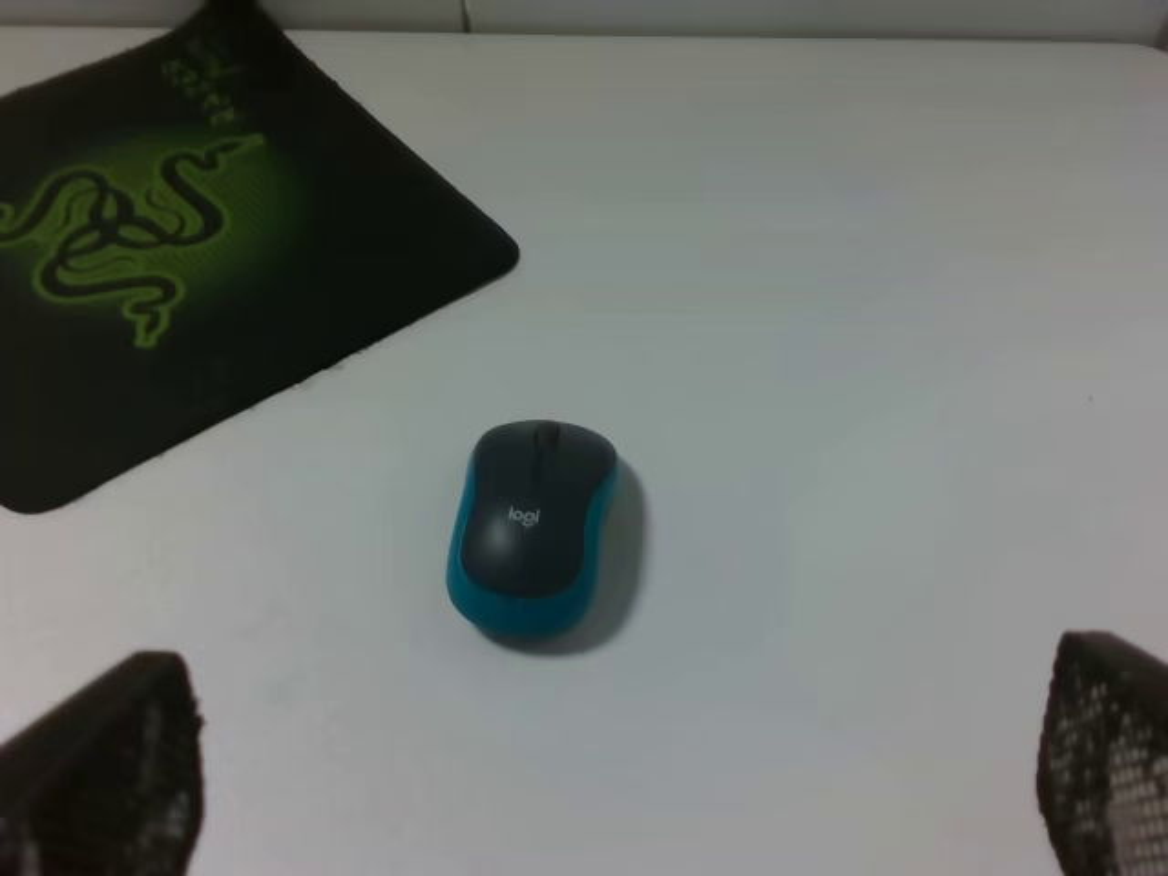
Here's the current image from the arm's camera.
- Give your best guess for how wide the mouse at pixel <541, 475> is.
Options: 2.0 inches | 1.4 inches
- 2.0 inches
